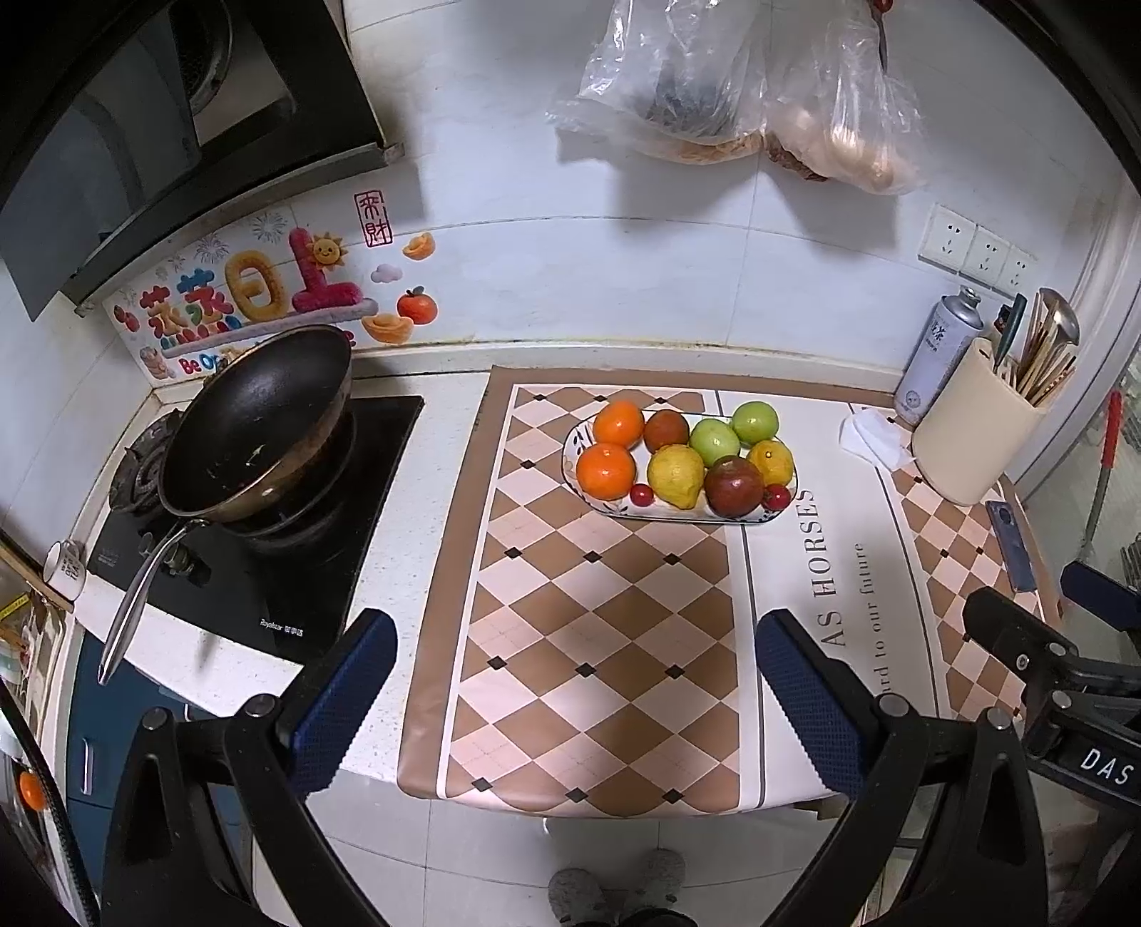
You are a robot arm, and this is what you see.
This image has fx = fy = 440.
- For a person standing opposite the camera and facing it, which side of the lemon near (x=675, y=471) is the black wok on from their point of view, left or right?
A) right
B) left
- A) right
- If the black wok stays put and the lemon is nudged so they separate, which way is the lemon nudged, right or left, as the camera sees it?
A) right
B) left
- A) right
